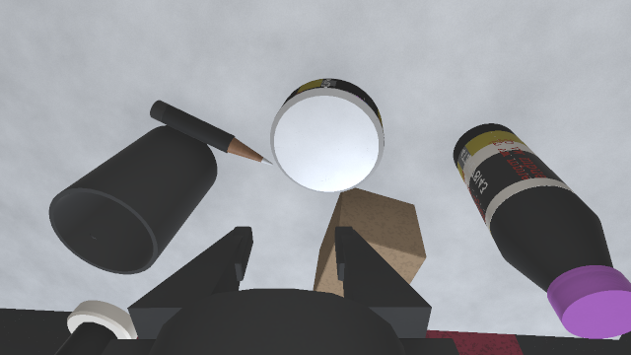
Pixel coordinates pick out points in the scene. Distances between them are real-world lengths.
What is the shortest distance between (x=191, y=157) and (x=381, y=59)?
0.546ft

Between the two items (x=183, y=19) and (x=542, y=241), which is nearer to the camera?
(x=542, y=241)

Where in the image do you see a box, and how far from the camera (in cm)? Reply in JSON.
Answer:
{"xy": [379, 229], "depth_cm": 25.0}

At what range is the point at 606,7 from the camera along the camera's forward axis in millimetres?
203

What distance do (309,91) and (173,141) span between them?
0.122 metres

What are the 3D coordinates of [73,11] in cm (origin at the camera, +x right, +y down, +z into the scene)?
(-18.3, -12.5, 24.6)

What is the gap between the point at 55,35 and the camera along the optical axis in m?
0.257

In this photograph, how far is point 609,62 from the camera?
0.716 feet

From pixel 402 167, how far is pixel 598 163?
0.149 m

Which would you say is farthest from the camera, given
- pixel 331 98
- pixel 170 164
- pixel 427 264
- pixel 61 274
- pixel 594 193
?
pixel 61 274

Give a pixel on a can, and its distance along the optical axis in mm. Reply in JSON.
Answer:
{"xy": [327, 136], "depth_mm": 233}

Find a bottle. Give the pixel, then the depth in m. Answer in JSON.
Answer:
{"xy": [544, 231], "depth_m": 0.154}

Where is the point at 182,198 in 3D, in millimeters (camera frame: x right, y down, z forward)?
(-99, 16, 243)

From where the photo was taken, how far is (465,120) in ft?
0.820

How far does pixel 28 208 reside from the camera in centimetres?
36.0

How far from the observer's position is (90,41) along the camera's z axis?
0.256 meters

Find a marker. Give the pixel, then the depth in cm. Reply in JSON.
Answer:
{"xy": [202, 131], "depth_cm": 26.6}

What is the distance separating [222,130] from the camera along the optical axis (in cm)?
27.3

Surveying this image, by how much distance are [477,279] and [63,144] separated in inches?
16.80

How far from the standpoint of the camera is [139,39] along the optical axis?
25.0 cm

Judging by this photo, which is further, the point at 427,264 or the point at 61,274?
the point at 61,274

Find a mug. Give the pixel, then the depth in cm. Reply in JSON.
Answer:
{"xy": [145, 187], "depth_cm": 21.5}
